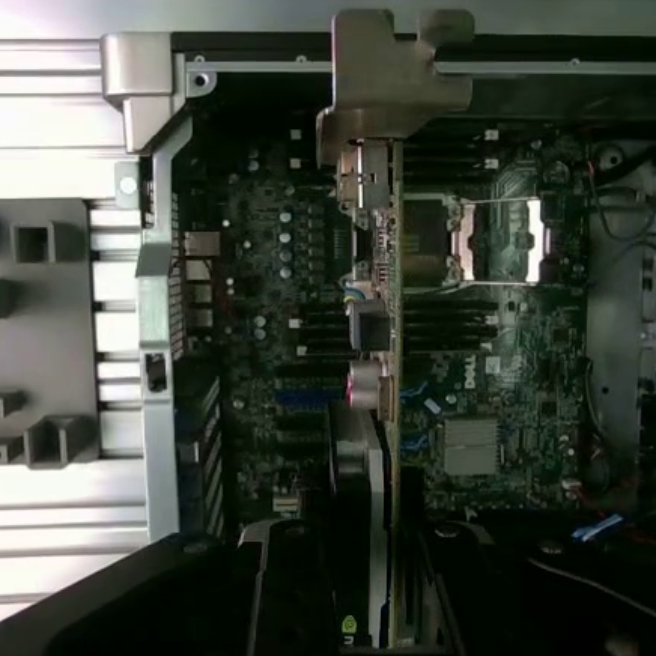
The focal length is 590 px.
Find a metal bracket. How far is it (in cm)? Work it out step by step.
Location: (139, 86)
Edge pixels: (126, 32), (157, 133)
Span in pixels = √((157 − 126)² + (133 − 32)²) = 106 px
True span ≈ 4.9 cm
Distance = focal length × true span ÷ span in pixels = 590 × 4.9 ÷ 106 = 27.3 cm
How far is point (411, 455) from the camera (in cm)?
46.7
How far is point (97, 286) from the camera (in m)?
0.465
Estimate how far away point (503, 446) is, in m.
0.466
